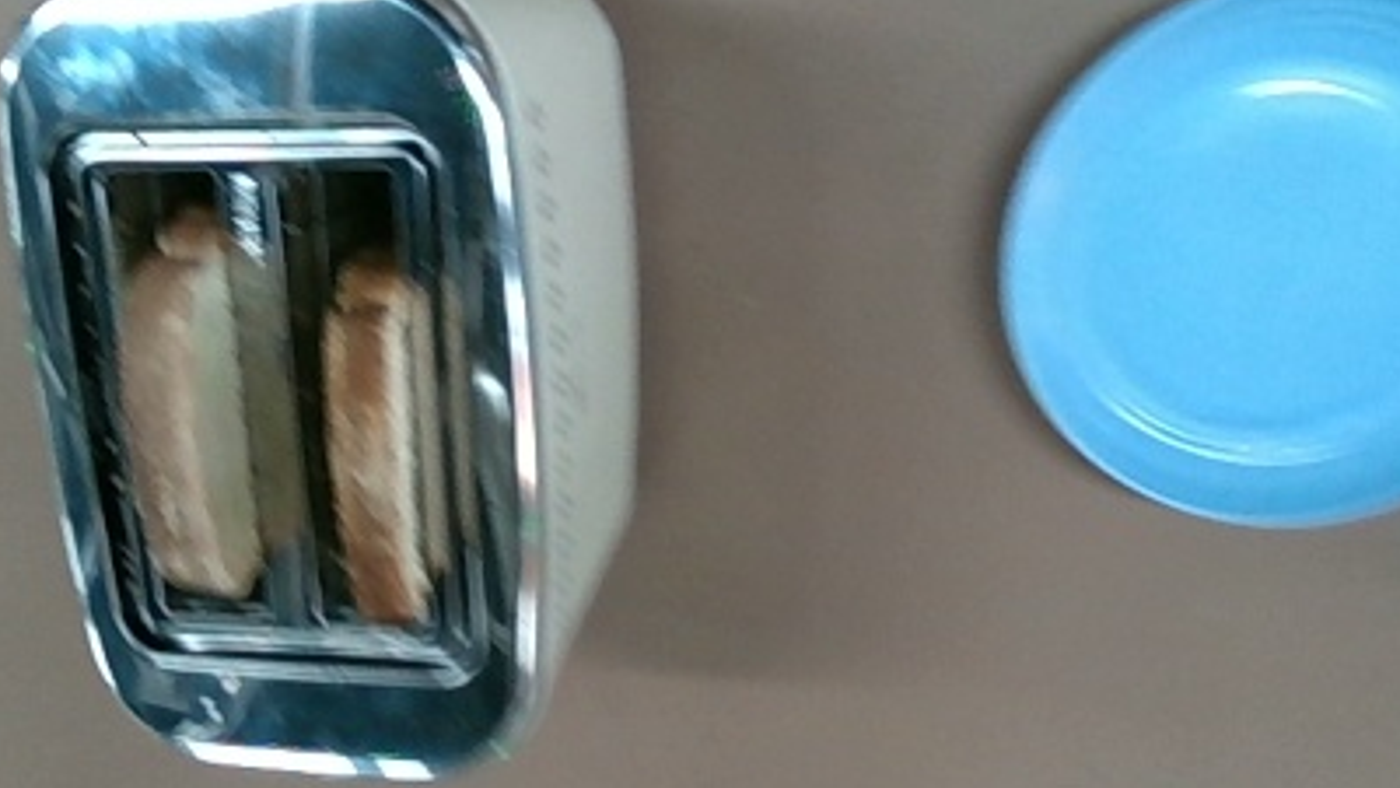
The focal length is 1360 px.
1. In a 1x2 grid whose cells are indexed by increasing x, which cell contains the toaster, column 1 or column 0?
column 0
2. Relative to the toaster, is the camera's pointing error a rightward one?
yes
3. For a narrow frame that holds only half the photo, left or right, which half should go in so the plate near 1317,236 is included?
right
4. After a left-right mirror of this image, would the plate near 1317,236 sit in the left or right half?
left
